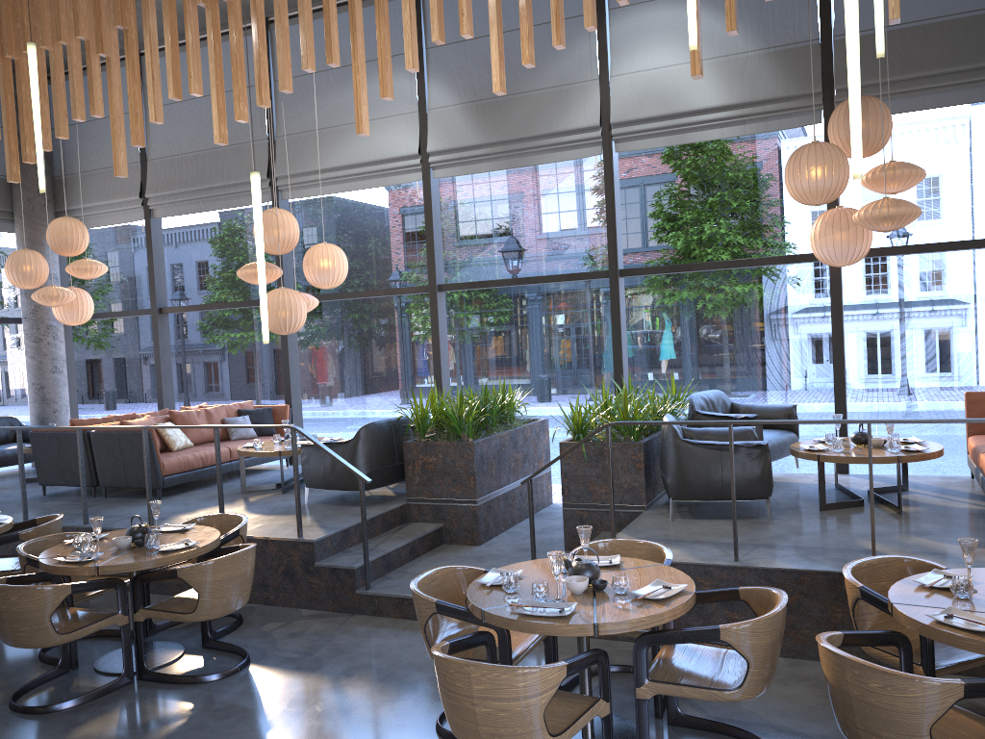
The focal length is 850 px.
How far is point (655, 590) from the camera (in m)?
3.913
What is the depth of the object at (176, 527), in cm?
595.2
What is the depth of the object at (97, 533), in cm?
534.5
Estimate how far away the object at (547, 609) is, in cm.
378.2
